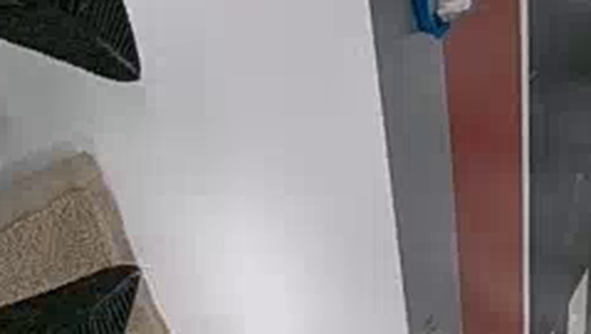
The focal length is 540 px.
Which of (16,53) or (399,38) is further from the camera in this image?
(399,38)

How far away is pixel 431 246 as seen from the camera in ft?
7.35

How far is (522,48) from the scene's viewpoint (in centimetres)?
274.9

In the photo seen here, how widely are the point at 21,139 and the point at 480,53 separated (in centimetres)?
241.9

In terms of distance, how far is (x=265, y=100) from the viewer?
311 mm

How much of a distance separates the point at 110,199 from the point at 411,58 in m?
1.81

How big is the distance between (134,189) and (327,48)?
0.15m

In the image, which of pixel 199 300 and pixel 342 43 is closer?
pixel 199 300

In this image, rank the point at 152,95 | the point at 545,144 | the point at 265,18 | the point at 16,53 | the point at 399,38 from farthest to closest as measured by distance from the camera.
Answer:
the point at 545,144, the point at 399,38, the point at 265,18, the point at 152,95, the point at 16,53

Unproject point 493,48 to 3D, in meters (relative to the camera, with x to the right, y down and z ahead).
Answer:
(0.941, -0.564, 2.485)

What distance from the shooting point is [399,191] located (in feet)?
6.55

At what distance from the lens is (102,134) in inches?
9.65

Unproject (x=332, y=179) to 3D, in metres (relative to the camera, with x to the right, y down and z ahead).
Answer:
(0.026, 0.009, 0.364)

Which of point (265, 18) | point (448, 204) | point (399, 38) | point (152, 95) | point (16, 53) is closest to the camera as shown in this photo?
point (16, 53)

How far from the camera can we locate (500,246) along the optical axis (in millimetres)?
2899

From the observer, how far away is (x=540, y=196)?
329.0 centimetres

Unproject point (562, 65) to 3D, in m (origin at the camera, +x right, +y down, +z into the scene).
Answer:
(1.699, -0.645, 3.286)

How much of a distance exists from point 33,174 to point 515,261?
3.27m

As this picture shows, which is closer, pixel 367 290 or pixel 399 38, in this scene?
pixel 367 290

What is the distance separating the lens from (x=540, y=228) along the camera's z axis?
337.5 centimetres

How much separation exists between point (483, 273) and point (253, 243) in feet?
8.87

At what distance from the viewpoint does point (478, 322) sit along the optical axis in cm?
280.2

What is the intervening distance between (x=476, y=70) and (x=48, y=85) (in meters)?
2.38
